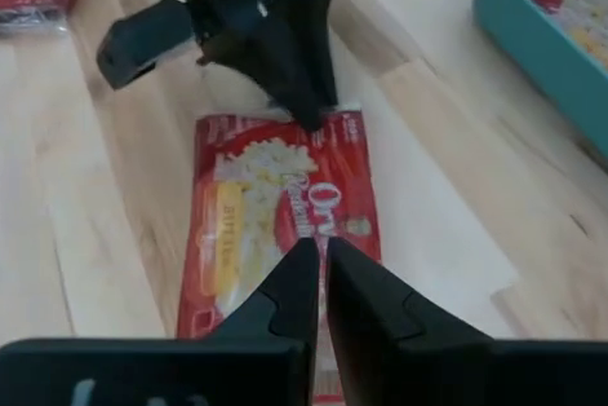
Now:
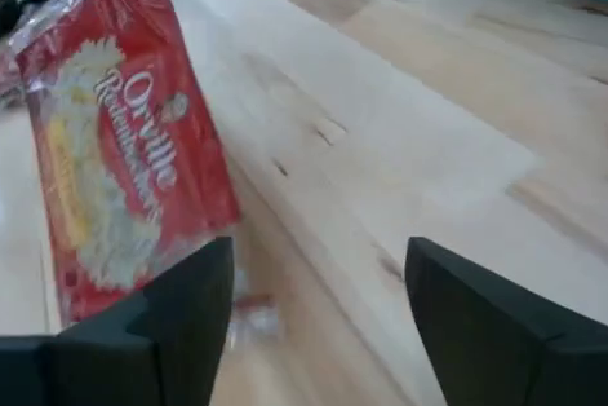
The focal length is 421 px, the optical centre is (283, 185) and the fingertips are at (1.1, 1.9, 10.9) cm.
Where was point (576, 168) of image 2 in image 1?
[543, 293]
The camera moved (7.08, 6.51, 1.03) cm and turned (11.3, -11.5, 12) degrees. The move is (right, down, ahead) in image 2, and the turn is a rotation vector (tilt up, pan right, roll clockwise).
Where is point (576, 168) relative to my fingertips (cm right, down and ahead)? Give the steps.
Match in image 1: (543, 293)
Lens distortion: small
Without the rotation = (543, 293) rotated by (-11.3, 11.5, -12) degrees = (735, 333)
Disparity in y = 333 − 168 = 165 px
Pixels from centre = 333 − 185 = 148 px
Depth = (focal length × move down − pixels from centre × move ahead) / disparity = (421 × 6.51 − 148 × 1.03) / 165 = (2740.71 − 152.44) / 165 = 2588.27 / 165 = 15.7 cm
Right of the camera ≈ 11.1 cm
Down from the camera ≈ -0.6 cm
Offset = (right, down, depth) − fingertips = (11.1, -0.6, 15.7) − (1.1, 1.9, 10.9) = (10.0, -2.5, 4.8) cm
Is that point where the fingertips would close? no
